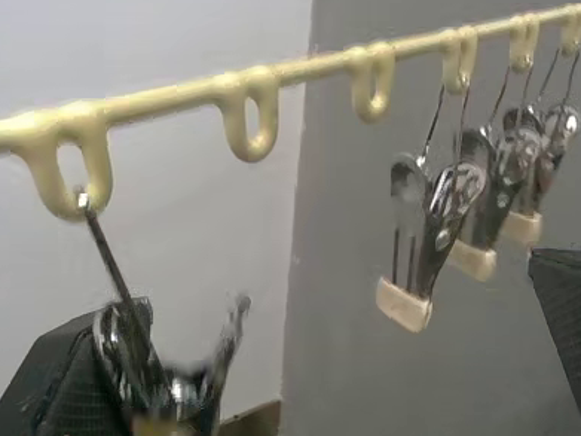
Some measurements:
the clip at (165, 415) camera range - 3.5in
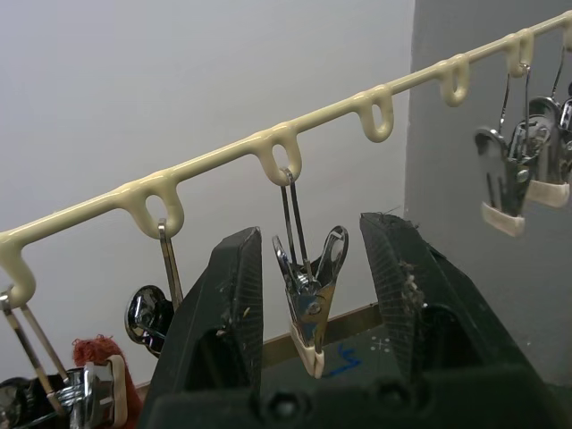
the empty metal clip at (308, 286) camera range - 5.3in
